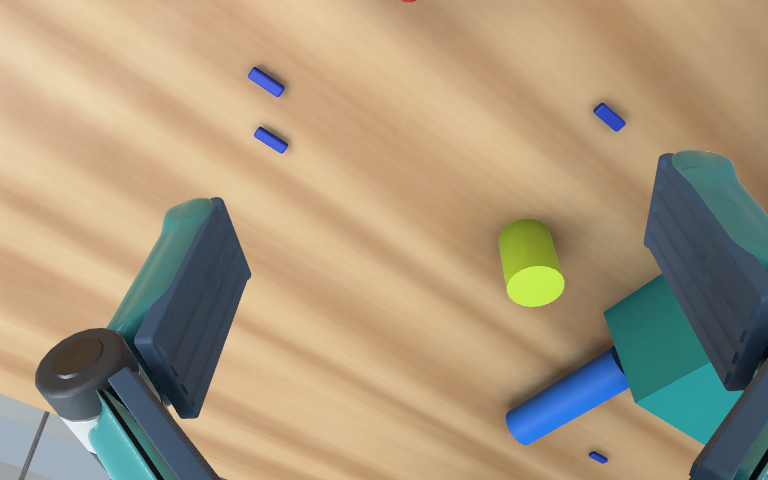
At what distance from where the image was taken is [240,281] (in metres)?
0.139

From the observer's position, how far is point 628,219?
259 millimetres

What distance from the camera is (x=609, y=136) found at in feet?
0.765

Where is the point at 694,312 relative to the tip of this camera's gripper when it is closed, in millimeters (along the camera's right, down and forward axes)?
(48, 20, -24)

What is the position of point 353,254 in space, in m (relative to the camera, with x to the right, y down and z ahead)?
(-0.015, 0.007, 0.279)

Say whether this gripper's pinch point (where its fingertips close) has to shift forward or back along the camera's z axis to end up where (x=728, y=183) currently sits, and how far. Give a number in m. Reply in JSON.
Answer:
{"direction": "back", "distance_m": 0.025}

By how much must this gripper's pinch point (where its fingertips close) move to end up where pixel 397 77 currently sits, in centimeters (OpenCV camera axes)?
(-0.7, -5.7, 8.5)

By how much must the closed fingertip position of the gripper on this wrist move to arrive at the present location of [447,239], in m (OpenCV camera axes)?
(0.018, 0.005, 0.135)

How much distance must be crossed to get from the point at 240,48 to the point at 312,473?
309 millimetres

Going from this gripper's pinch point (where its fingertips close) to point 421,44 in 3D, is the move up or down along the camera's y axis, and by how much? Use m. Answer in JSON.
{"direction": "up", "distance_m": 0.067}

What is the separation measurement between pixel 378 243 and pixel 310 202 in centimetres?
3.8

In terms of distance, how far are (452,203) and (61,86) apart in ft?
0.550

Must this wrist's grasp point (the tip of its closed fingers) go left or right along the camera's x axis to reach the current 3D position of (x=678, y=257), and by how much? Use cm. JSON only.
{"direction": "right", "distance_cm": 4.7}

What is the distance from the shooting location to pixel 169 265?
114 mm

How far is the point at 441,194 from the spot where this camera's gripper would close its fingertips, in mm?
120

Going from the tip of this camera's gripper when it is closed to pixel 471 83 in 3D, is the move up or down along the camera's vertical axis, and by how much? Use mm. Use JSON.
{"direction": "up", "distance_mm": 55}

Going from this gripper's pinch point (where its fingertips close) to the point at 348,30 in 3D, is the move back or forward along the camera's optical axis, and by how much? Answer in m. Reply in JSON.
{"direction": "forward", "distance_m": 0.074}

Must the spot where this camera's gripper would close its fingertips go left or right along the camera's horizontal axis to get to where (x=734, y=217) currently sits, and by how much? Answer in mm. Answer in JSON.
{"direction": "right", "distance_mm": 50}

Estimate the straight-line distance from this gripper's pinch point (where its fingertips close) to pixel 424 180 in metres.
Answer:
0.116

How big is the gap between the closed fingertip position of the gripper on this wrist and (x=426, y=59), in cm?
10.2
